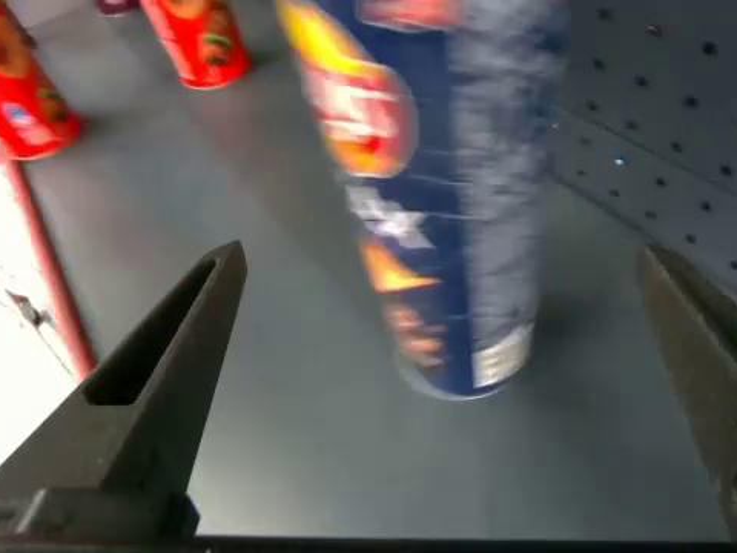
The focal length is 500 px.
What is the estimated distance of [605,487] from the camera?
213 millimetres

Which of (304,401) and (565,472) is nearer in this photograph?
(565,472)

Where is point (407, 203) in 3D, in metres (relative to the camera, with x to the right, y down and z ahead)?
(0.011, -0.020, 0.142)

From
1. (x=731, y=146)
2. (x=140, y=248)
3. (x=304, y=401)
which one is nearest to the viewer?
(x=731, y=146)

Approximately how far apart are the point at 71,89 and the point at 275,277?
0.37m

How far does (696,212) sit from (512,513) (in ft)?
0.57

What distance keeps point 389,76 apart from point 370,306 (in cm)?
19.5

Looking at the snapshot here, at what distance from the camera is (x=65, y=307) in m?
0.33

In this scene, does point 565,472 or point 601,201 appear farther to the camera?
point 601,201

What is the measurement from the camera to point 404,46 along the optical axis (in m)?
0.10

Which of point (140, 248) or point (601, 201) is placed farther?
point (140, 248)

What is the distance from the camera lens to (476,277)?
16.6 cm

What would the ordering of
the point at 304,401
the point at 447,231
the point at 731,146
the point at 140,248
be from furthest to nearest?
the point at 140,248 > the point at 304,401 > the point at 731,146 > the point at 447,231

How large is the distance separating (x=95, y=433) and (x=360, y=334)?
0.21 metres

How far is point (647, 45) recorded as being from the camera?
21.9cm

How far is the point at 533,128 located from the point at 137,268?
29.7 centimetres

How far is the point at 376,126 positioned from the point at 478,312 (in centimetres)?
8.7

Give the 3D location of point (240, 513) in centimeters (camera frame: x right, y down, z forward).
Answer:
(-5.8, 10.9, 23.5)

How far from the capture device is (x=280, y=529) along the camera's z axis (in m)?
0.23

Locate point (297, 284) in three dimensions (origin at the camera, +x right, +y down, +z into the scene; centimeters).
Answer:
(-4.3, 0.6, 31.5)

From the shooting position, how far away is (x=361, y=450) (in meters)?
0.24

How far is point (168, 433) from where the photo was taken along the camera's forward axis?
86 millimetres

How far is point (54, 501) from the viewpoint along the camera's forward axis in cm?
6.5
